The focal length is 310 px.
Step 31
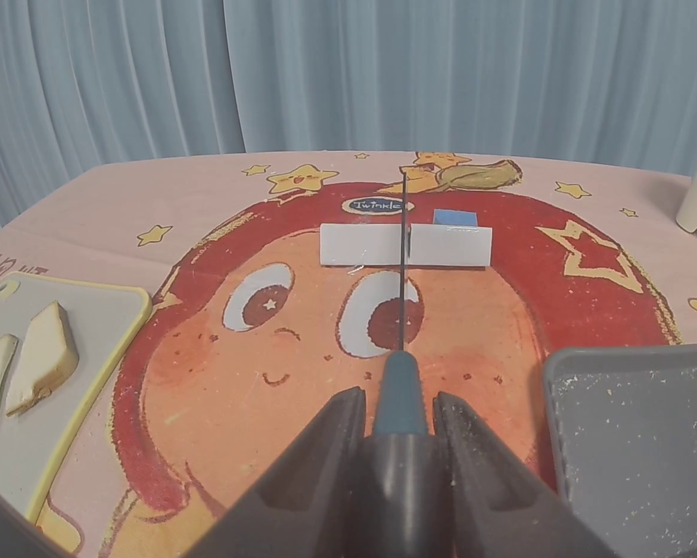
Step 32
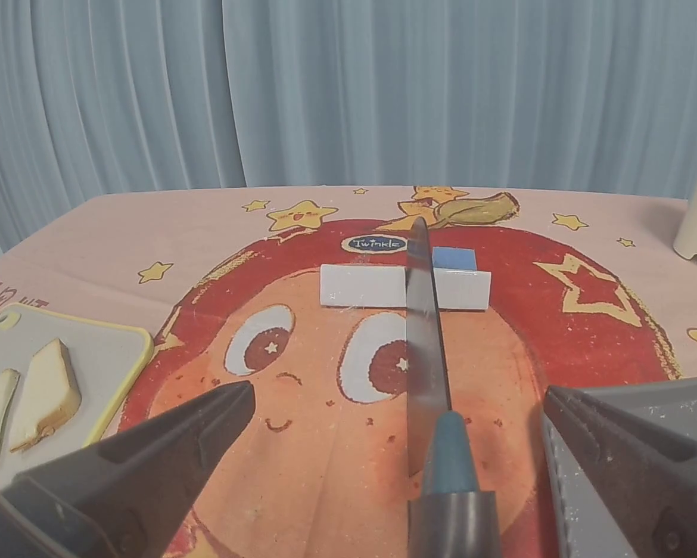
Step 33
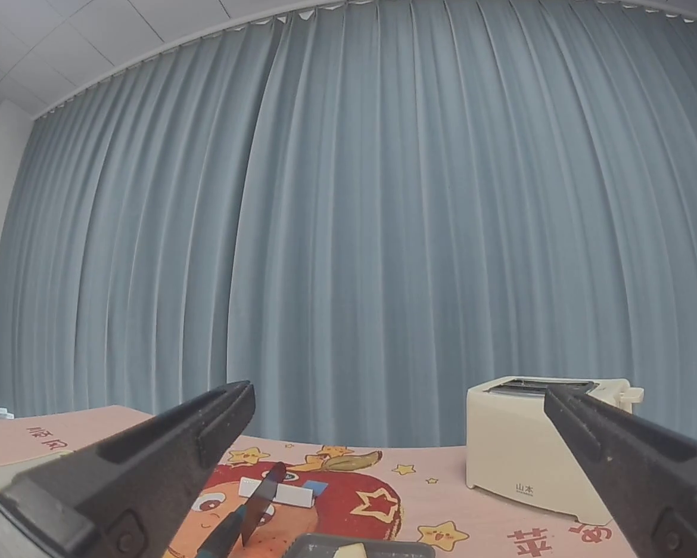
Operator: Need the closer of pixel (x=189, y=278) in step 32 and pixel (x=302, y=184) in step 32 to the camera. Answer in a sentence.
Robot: Comparing how far pixel (x=189, y=278) in step 32 and pixel (x=302, y=184) in step 32 are from the camera, the nearer is pixel (x=189, y=278) in step 32.
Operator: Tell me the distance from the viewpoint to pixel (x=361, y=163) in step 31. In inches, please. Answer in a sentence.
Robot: The photo places pixel (x=361, y=163) in step 31 at a depth of 14.5 inches.
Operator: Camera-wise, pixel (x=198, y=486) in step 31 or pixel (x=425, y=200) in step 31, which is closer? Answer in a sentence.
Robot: Comparing pixel (x=198, y=486) in step 31 and pixel (x=425, y=200) in step 31, the smaller distance from the camera belongs to pixel (x=198, y=486) in step 31.
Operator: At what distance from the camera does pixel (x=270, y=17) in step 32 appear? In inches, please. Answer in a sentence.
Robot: The camera depth at pixel (x=270, y=17) in step 32 is 27.5 inches.
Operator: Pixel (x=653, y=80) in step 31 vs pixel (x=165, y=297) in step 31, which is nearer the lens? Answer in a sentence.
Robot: Comparing how far pixel (x=653, y=80) in step 31 and pixel (x=165, y=297) in step 31 are from the camera, the nearer is pixel (x=165, y=297) in step 31.
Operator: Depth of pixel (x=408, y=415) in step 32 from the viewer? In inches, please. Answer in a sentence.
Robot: The camera's distance to pixel (x=408, y=415) in step 32 comes out to 5.7 inches.
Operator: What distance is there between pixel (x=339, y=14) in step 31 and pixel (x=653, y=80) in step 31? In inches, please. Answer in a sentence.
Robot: Pixel (x=653, y=80) in step 31 lies at a distance from pixel (x=339, y=14) in step 31 of about 36.7 inches.
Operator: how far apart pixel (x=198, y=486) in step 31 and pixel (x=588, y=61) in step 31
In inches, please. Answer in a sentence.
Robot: The vector from pixel (x=198, y=486) in step 31 to pixel (x=588, y=61) in step 31 has a length of 40.2 inches.
